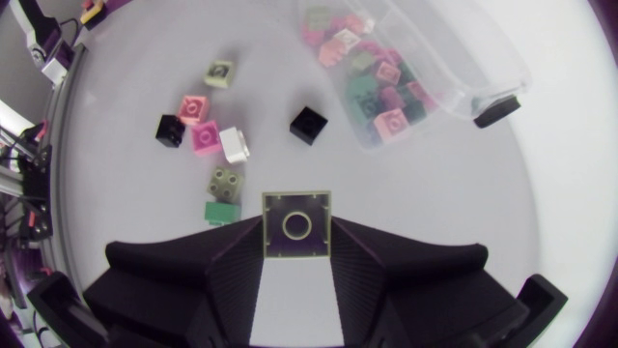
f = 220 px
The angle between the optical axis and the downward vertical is 15 deg.
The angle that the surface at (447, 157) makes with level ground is 0 deg.
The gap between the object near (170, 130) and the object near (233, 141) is 6 cm.
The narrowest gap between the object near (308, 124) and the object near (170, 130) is 13 cm.
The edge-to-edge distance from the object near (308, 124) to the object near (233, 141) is 5 cm.
